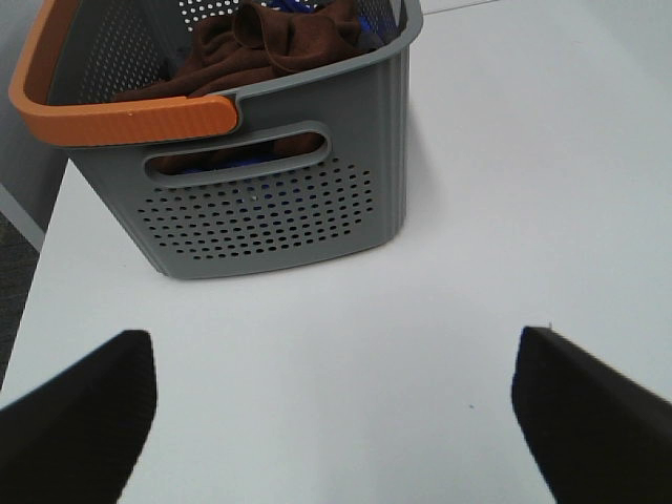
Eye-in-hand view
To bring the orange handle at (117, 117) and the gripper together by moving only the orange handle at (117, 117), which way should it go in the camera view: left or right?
right
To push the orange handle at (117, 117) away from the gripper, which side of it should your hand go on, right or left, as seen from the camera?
right
